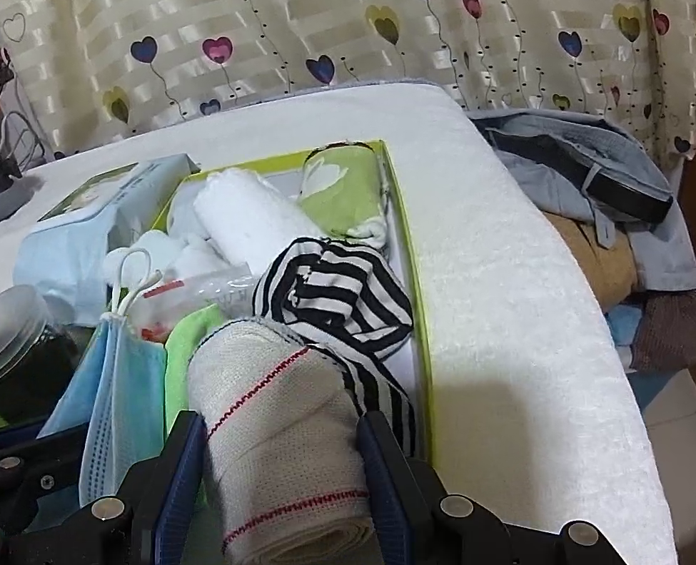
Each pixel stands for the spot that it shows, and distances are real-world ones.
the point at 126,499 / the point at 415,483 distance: 6.1 centimetres.
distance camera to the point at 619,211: 49.3 centimetres.
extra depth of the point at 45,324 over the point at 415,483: 9.1 centimetres.
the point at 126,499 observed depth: 7.4 centimetres.
